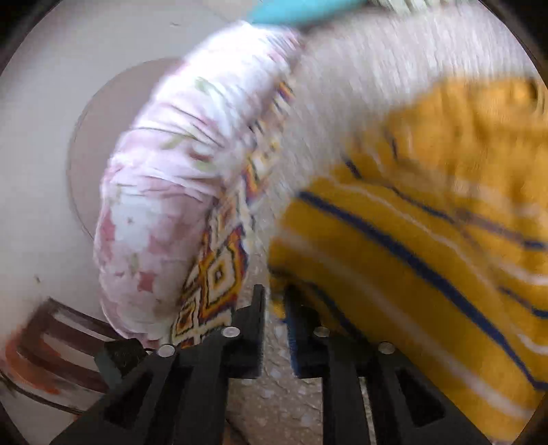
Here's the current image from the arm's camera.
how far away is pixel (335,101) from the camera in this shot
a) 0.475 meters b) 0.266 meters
b
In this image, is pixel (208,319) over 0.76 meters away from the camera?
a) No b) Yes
a
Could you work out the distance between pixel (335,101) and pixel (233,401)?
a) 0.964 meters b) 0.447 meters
b
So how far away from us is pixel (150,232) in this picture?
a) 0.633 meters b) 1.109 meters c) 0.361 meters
c
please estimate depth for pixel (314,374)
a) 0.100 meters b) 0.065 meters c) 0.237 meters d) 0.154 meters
b
